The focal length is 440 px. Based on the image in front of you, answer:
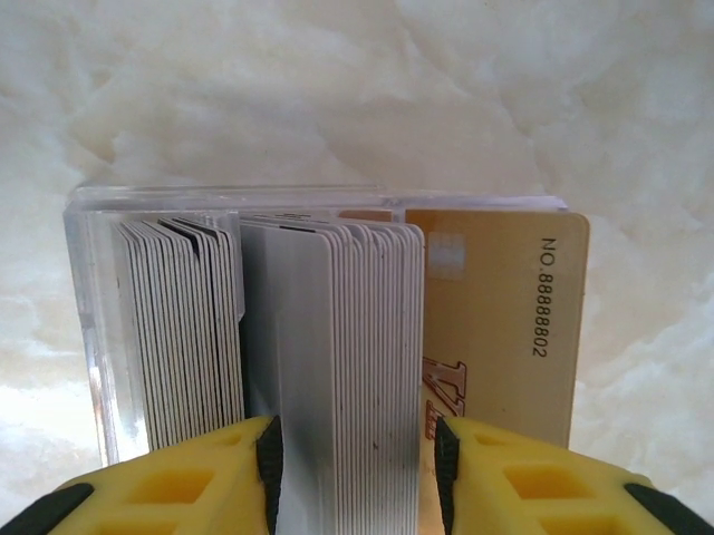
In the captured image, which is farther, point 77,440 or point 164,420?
point 77,440

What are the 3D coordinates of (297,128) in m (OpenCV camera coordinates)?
(-0.019, -0.045, 0.136)

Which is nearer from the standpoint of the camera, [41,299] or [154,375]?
[154,375]

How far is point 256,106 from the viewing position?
13.2 cm

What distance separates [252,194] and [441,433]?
0.090m

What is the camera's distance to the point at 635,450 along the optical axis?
0.187 m

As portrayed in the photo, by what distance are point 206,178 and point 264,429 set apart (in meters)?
0.083

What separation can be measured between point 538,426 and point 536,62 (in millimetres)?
118

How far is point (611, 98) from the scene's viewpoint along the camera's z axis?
15.3 centimetres

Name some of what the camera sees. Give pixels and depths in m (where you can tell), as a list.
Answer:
- clear box (98, 336)
- credit cards (336, 357): 0.081 m

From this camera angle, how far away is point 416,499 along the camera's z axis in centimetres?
9.3

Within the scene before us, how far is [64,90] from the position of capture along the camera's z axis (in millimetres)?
122

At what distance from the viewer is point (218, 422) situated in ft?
0.294

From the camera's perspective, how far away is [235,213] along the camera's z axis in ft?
0.296

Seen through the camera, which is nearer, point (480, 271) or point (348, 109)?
point (480, 271)

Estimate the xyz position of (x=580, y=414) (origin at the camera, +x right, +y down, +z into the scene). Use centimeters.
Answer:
(9.1, 5.8, 17.8)

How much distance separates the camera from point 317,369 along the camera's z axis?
0.084 meters
